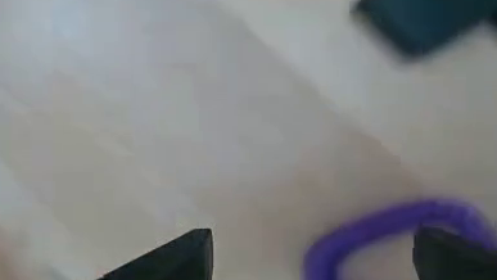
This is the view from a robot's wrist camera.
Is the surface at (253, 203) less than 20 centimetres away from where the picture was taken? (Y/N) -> Y.
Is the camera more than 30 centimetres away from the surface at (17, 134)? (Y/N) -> N.
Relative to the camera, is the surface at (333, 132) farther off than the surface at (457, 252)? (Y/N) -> Y.
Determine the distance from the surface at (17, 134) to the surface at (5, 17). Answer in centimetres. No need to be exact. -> 4 centimetres.
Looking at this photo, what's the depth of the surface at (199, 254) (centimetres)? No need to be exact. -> 9 centimetres.
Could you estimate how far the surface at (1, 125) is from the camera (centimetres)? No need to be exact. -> 13 centimetres.
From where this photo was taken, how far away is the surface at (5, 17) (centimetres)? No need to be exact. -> 14 centimetres.
